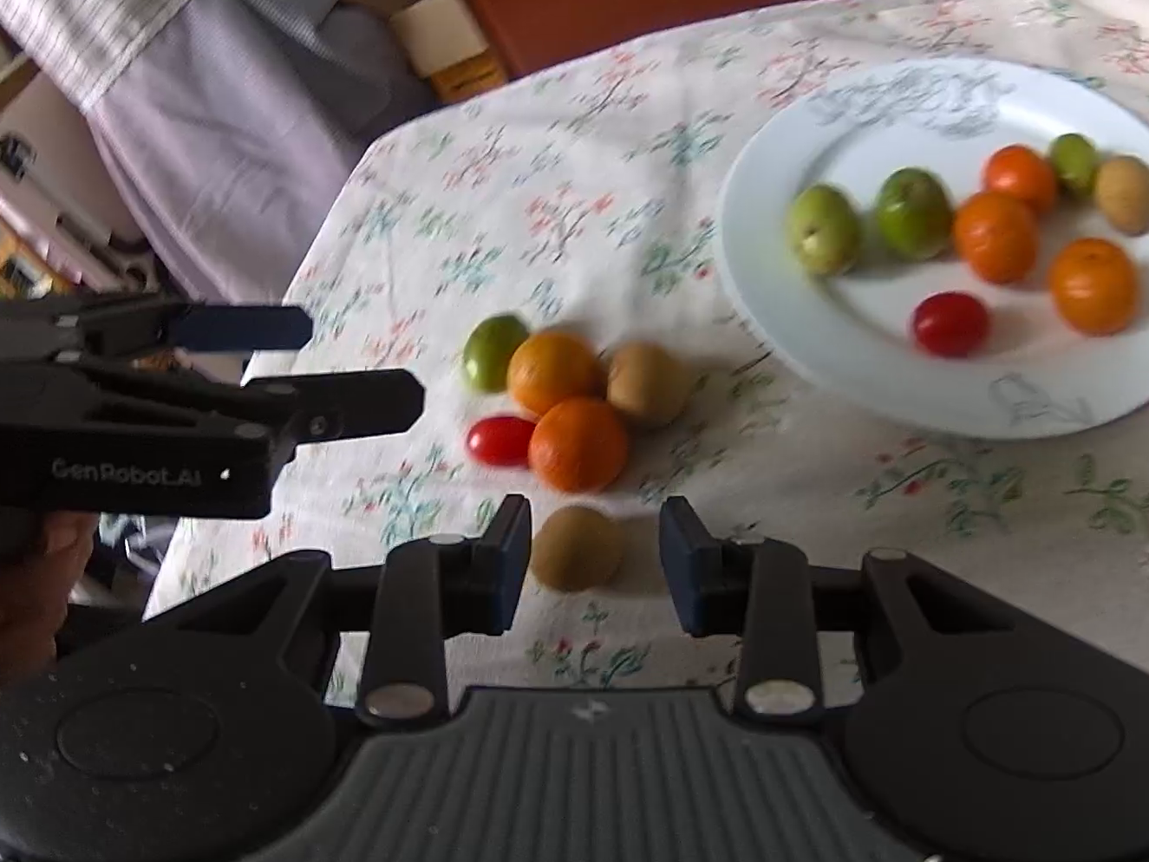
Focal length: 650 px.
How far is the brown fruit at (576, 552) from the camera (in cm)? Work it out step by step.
True span ≈ 2.7 cm
Endpoints: (567, 592), (588, 507)
Span in the image = √((588 − 567)² + (592 − 507)²) = 88 px
Distance = focal length × true span / span in the image = 650 × 2.7 / 88 = 19.9 cm
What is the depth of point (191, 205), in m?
0.569
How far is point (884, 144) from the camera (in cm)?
25.1
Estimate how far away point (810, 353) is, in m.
0.196
